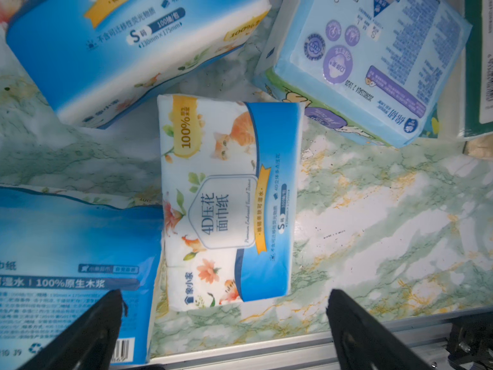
Compute the lateral displacement of the pale-blue pack seen at x=16, y=256 from the center of the fingertips.
A. right 4.2 inches B. left 4.2 inches
B
What advance is still needed to bring the fingertips level with the pale-blue pack seen at x=16, y=256 (inches)?
0.8 inches
